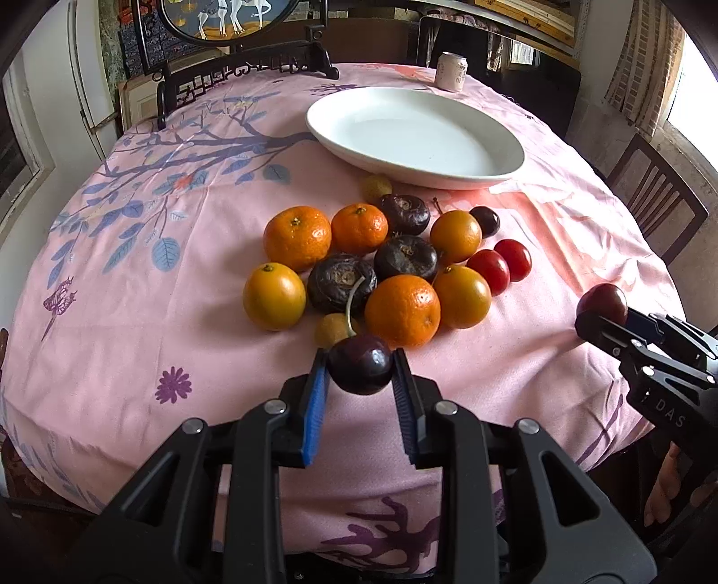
Depth of the dark cherry at pixel [359, 370] from the viewer? [inches] Format: JSON

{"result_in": 4.2}

Checking: how far is point [516, 224] from my camera right now? [inches] Format: JSON

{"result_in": 8.8}

Estimate depth: point [388, 191]. [inches] Format: JSON

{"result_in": 8.4}

Distance of point [398, 174] from the lens? [inches] Format: JSON

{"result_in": 8.3}

Which object lies further away from the lens, point [126, 243] or point [405, 429]? Format: JSON

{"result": "point [126, 243]"}

Can you measure the dark cherry at pixel [359, 370] to point [405, 429]? [inches] Format: JSON

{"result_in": 1.3}

Distance of point [295, 442] from the lens? [inches] Format: JSON

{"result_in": 2.6}

Point [386, 261] is how far from the camera? [inches] Format: JSON

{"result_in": 6.5}

